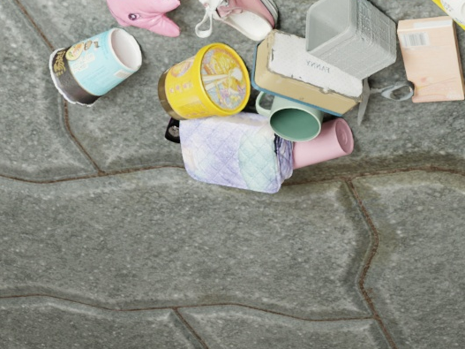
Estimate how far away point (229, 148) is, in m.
1.36
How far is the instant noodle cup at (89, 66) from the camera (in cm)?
134.0
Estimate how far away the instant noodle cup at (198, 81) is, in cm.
133.0
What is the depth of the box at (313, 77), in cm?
125.0
